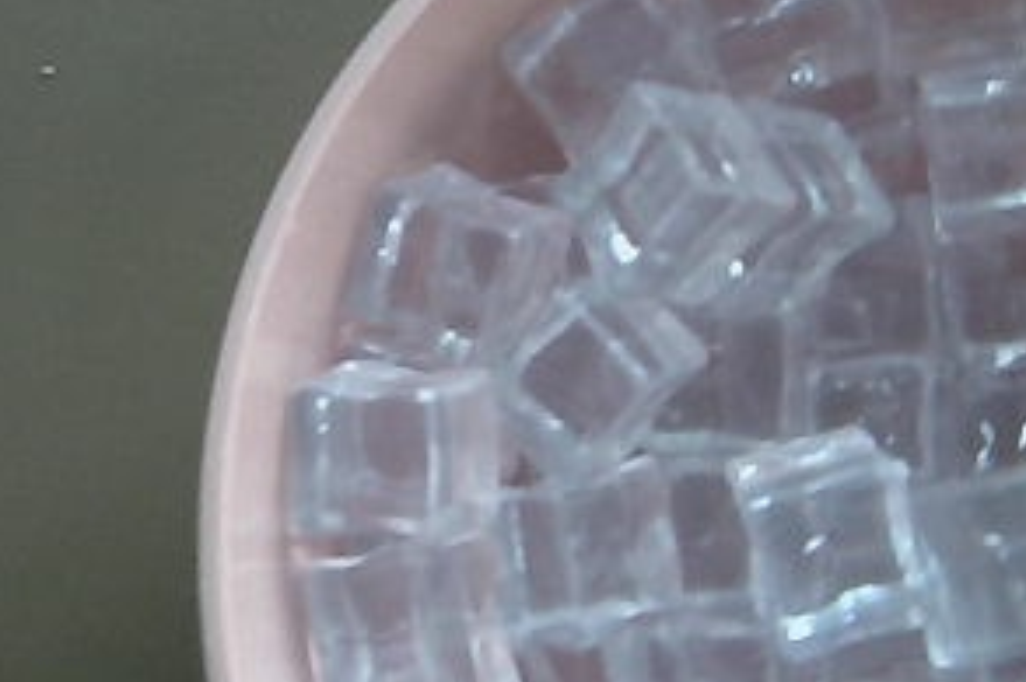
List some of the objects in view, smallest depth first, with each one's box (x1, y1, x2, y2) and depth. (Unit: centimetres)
clear plastic cube: [287, 360, 501, 539]; 22.1 cm
clear plastic cube: [490, 458, 679, 640]; 23.0 cm
clear plastic cube: [732, 430, 917, 658]; 23.1 cm
clear plastic cube: [497, 287, 707, 479]; 23.1 cm
clear plastic cube: [340, 164, 574, 364]; 23.4 cm

